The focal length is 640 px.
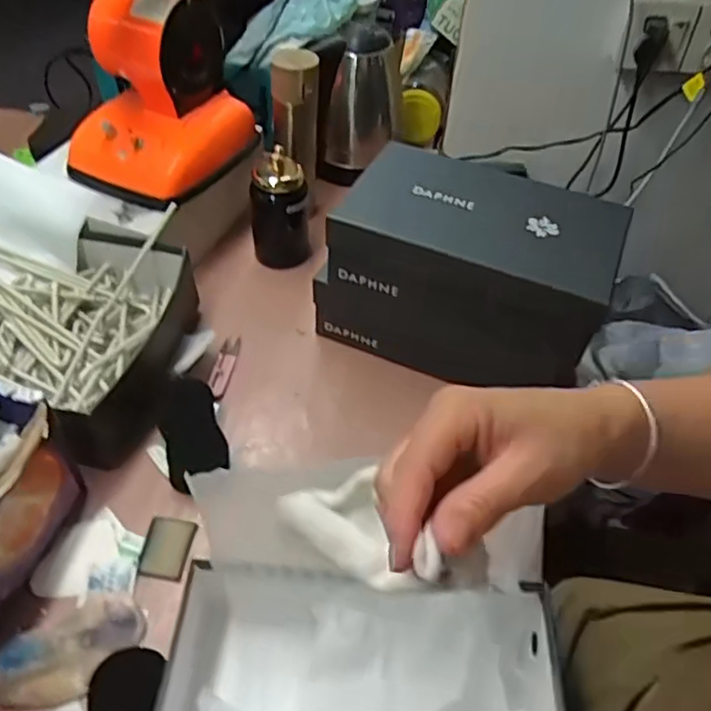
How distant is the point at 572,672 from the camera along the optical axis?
548 mm

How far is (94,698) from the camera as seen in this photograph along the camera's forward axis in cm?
50.3

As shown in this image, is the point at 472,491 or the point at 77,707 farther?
the point at 77,707

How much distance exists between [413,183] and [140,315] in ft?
1.211

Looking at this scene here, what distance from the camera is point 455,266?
640 millimetres

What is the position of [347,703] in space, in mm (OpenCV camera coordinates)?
(-6, 271, 496)

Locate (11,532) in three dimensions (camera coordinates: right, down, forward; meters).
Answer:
(-0.294, 0.152, 0.544)

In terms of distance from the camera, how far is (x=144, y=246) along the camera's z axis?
765mm

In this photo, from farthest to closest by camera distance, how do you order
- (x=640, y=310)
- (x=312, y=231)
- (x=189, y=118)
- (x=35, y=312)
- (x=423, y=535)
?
1. (x=640, y=310)
2. (x=312, y=231)
3. (x=189, y=118)
4. (x=35, y=312)
5. (x=423, y=535)

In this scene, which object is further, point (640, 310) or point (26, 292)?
point (640, 310)

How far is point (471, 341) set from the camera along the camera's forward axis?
2.292ft

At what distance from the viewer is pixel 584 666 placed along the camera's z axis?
0.546 metres

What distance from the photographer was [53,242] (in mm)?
783

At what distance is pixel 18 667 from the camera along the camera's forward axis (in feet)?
1.698

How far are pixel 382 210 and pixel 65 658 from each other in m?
0.516

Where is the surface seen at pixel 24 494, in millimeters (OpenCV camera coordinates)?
(-291, 122, 559)

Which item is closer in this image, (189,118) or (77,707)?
(77,707)

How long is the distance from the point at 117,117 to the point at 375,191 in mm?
346

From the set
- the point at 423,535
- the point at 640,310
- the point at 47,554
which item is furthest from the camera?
the point at 640,310

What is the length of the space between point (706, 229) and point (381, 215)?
2.121 ft

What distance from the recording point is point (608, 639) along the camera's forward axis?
0.552 meters

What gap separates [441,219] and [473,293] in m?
0.099

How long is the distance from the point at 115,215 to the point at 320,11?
49.5 cm
